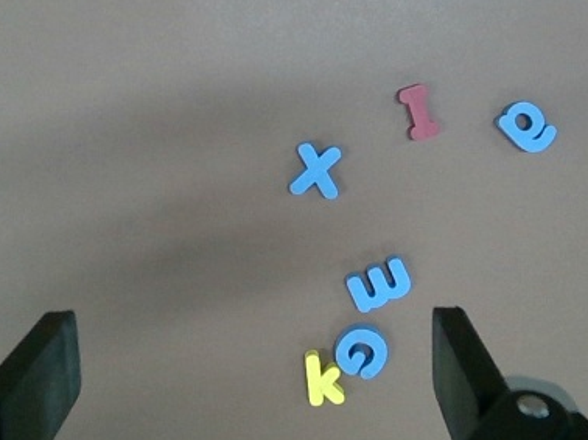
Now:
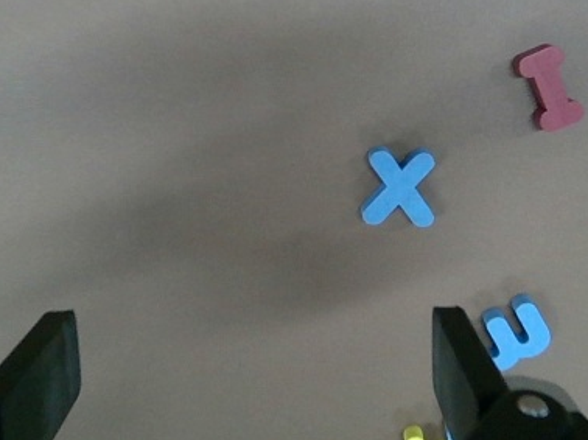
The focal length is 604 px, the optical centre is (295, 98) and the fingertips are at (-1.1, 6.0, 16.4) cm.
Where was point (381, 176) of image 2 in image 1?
[304, 161]
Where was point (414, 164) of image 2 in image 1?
[327, 154]
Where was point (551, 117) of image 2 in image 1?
[418, 131]
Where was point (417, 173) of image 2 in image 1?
[329, 160]
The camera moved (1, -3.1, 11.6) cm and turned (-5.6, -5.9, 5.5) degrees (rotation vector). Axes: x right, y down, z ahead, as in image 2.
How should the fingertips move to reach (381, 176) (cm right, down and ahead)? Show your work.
In image 1: (304, 161)
Lens distortion: small
With the camera's turn undone = (304, 161) rotated by (5.6, 5.9, -5.5) degrees = (369, 98)
Parallax in y = 98 - 176 = -78 px
Pixels from centre = 98 - 98 = 0 px
Depth = (focal length * move down - pixels from centre * move ahead) / parallax = (604 * (-3.1) - 0 * 11.6) / (-78) = (-1872.4 - 0) / (-78) = -1872.4 / (-78) = 24.0 cm
Right of the camera = (x - centre x) * depth / focal length = (381 - 295) * 24.0 / 604 = 3.4 cm
Down from the camera = (y - centre y) * depth / focal length = (176 - 98) * 24.0 / 604 = 3.1 cm
Offset = (right, down, depth) - fingertips = (3.4, 3.1, 24.0) - (-1.1, 6.0, 16.4) = (4.5, -2.9, 7.6) cm
Would the fingertips close on that exact spot? no
